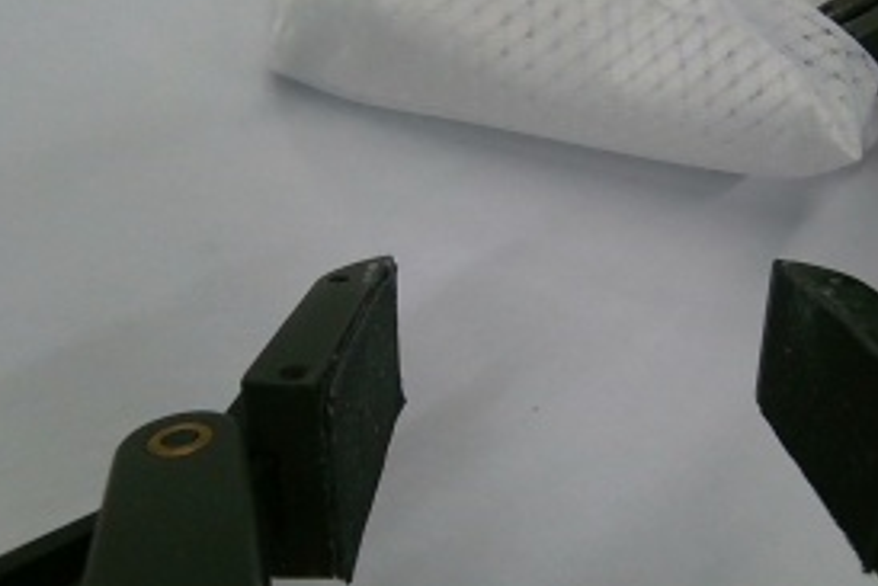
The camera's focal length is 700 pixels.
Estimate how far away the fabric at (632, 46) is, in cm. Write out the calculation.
Actual size ~ 16.1 cm
Endpoints: (277, 46), (857, 46)
Apparent size = 857 - 277 = 580 px
Depth = focal length * actual size / apparent size = 700 * 16.1 / 580 = 19.4 cm
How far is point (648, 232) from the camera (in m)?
0.196
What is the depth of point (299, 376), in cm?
7.5
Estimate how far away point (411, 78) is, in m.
0.182
